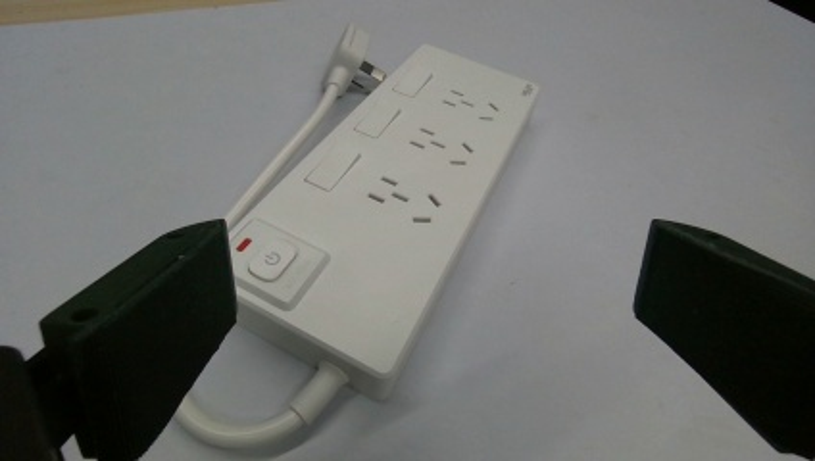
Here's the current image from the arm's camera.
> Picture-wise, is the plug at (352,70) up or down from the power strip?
up
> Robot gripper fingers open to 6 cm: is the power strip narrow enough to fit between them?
nope
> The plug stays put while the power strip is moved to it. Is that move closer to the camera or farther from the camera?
farther
